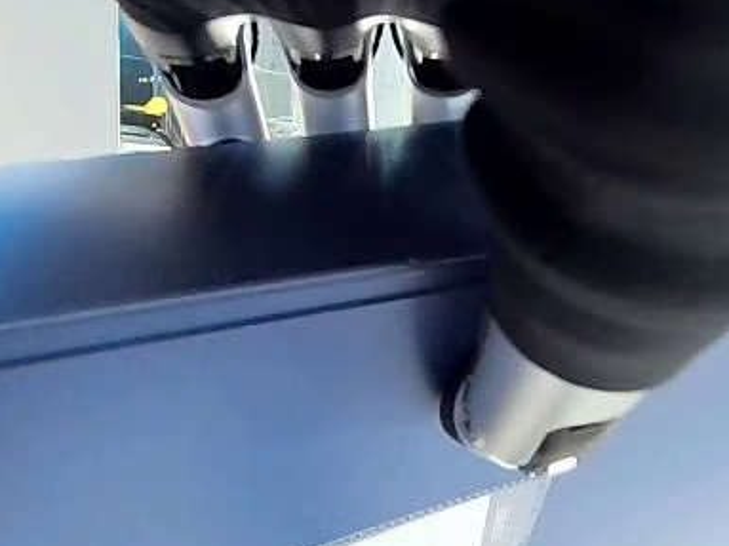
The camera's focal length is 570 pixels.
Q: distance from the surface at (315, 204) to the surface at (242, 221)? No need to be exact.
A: 13 millimeters
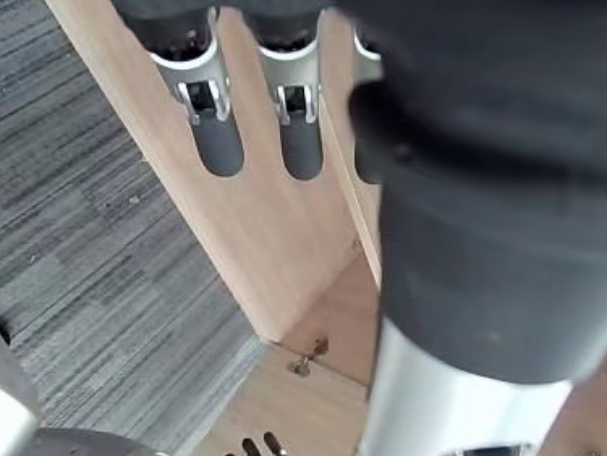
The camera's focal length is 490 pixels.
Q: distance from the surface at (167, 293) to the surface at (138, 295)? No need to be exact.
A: 56 millimeters
